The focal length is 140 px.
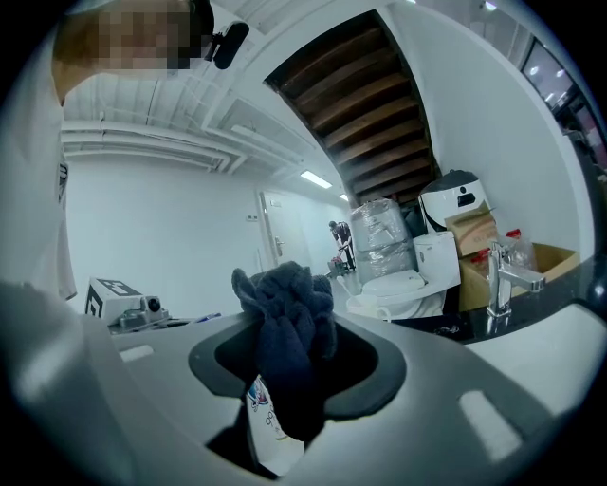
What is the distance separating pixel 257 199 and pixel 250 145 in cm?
89.6

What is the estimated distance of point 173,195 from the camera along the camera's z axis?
134.4 centimetres

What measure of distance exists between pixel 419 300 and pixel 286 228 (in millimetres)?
2292

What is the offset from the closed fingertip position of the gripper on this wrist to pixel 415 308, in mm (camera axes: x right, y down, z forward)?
(752, 406, 621)

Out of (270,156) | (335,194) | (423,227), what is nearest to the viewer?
(423,227)

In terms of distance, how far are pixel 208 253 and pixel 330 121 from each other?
2084 mm

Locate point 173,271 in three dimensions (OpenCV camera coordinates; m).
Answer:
(-1.376, 0.361, 1.216)

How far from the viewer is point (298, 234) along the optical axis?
113.91 inches

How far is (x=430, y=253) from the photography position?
68.6cm

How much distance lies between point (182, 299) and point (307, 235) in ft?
8.18

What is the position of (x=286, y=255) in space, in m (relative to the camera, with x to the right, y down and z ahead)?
(-0.252, 0.309, 2.512)

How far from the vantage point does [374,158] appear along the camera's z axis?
5.254ft

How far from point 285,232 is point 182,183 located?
5.909ft

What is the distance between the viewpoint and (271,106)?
1.21 m

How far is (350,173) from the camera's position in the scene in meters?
1.83

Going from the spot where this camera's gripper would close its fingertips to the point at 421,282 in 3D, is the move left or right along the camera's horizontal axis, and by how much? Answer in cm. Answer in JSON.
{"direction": "right", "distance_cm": 72.5}

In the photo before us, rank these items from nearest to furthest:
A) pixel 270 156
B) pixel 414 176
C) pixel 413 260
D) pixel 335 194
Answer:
pixel 413 260, pixel 414 176, pixel 270 156, pixel 335 194

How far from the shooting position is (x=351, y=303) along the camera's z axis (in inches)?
13.32

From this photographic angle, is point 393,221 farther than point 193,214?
No

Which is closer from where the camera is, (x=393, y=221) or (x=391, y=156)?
(x=393, y=221)

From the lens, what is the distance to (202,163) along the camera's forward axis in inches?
61.89

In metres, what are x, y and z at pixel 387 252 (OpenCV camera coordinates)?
(0.753, 0.119, 1.137)

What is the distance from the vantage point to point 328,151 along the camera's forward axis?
1606 millimetres

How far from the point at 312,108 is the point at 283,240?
6.533 feet

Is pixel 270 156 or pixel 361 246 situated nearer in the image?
pixel 361 246

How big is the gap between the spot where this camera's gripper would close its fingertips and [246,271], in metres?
1.98

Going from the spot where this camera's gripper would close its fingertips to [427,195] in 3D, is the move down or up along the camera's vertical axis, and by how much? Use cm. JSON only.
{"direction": "up", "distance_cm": 41.2}
